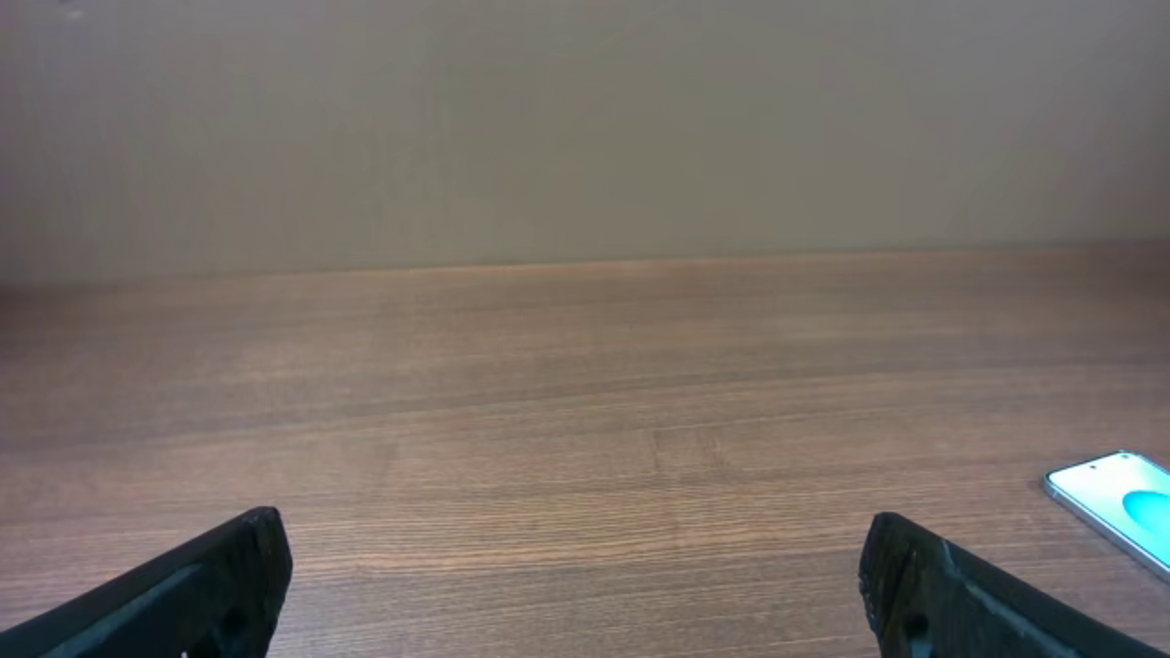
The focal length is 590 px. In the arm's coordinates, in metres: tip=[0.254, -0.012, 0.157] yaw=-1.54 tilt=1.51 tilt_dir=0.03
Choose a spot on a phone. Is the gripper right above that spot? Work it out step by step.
Phone: at (1110, 487)
Where the gripper would land: below the image
Gap right in the image ≈ 0.293 m
Gap up in the image ≈ 0.176 m
Image right, in the arm's axes = (cos(yaw), sin(yaw)) = (cos(-1.54), sin(-1.54)) = (0.031, -1.000)
Image up, in the arm's axes = (-sin(yaw), cos(yaw)) = (1.000, 0.031)
Move = gap right × image right + gap up × image up = 0.293 × (0.031, -1.000) + 0.176 × (1.000, 0.031) = (0.185, -0.288) m
New position = tip + move = (0.254, -0.012) + (0.185, -0.288) = (0.439, -0.300) m
Length of the move = √(0.185² + (-0.288)²) = 0.342 m
Lined up (within 0.02 m)? 0.342 ≥ 0.02, so no
